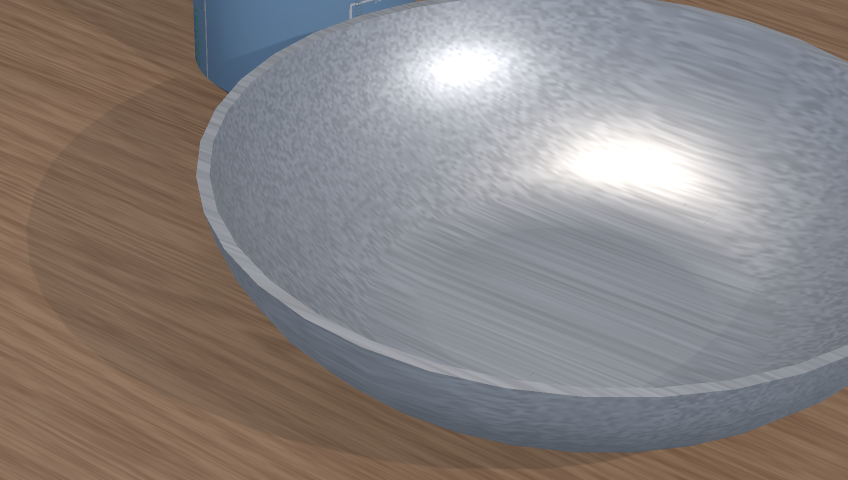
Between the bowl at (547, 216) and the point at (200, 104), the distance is 0.11 metres.
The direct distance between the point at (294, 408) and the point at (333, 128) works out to 0.09 metres.
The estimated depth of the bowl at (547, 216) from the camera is 0.52 metres.
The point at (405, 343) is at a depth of 0.48 metres.
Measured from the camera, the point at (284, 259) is 0.48 metres away.
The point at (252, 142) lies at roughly 0.49 metres from the camera.
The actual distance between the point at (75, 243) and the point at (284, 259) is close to 0.07 metres.
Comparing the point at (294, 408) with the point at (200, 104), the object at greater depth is the point at (200, 104).
